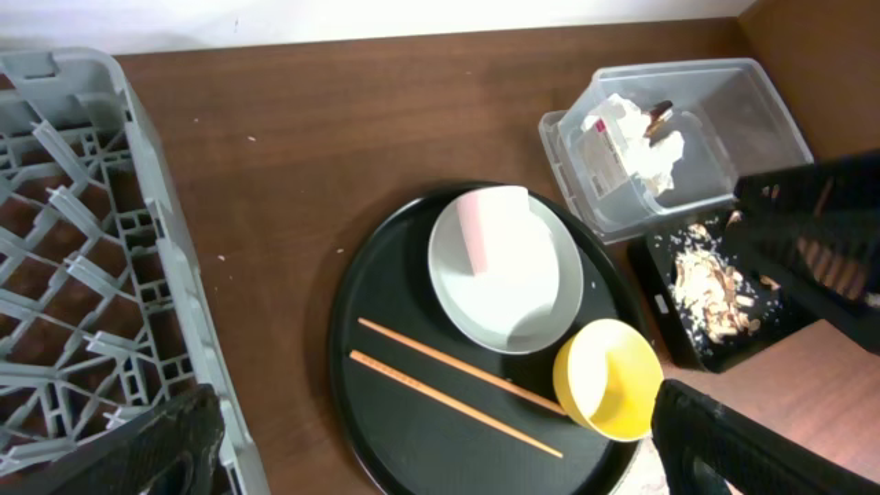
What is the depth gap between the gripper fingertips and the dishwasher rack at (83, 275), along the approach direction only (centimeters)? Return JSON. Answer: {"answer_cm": 19.7}
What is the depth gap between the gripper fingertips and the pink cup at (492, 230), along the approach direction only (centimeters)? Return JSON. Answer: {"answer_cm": 39.7}
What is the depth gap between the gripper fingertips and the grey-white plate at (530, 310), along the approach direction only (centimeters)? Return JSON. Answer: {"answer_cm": 34.8}
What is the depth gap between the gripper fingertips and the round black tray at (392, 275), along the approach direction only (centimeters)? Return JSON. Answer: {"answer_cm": 33.0}
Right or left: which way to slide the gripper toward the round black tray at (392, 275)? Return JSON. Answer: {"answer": "left"}
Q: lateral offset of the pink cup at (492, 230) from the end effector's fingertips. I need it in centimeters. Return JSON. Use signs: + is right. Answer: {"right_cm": 5.9}
